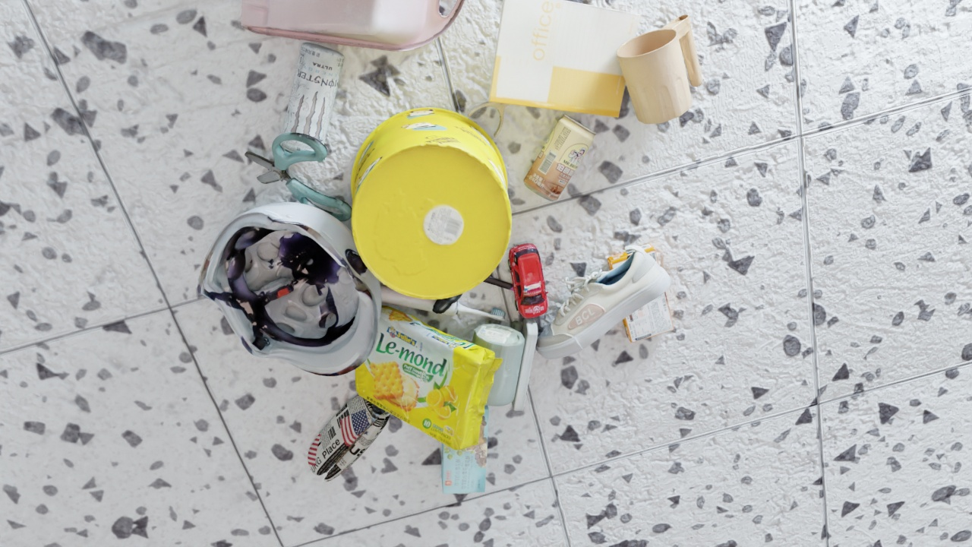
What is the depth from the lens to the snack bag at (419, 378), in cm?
106.0
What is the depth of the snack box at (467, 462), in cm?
118.3
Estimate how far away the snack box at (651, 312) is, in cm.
112.6
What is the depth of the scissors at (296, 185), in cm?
94.8
